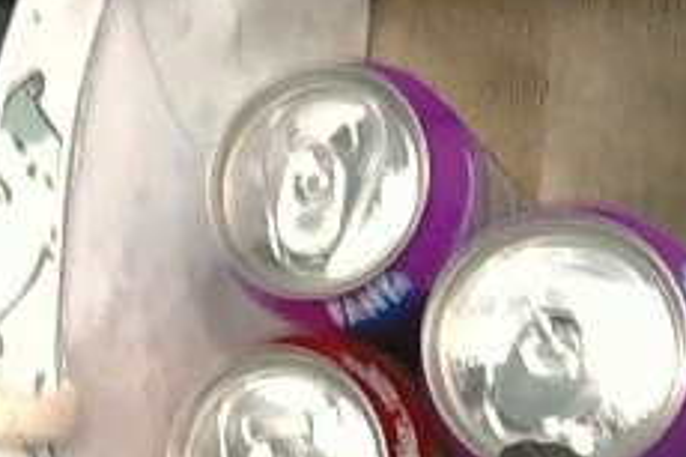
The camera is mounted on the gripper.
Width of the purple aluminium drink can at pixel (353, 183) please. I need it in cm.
roughly 6.1 cm
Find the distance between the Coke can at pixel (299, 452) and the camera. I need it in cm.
roughly 25.9 cm
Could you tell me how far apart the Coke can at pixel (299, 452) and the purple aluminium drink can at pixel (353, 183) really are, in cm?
roughly 6.1 cm
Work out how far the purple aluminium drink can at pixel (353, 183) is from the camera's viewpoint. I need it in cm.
roughly 26.2 cm
